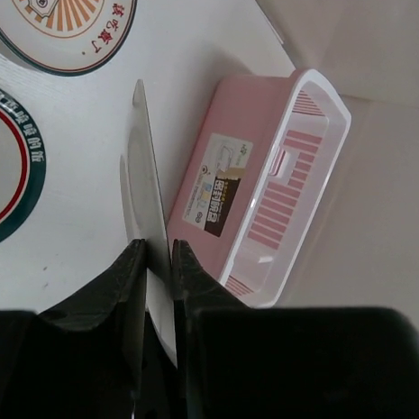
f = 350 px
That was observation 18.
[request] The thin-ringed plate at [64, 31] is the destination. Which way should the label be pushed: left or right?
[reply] left
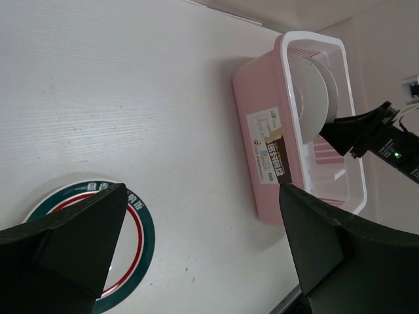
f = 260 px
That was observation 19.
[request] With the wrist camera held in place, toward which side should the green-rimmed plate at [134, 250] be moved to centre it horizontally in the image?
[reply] right
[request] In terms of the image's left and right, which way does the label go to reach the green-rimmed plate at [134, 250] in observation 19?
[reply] left
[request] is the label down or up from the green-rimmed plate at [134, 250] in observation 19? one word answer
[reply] up
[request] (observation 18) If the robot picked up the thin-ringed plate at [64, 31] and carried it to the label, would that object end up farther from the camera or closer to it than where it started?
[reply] farther
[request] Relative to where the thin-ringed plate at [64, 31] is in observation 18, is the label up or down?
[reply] down
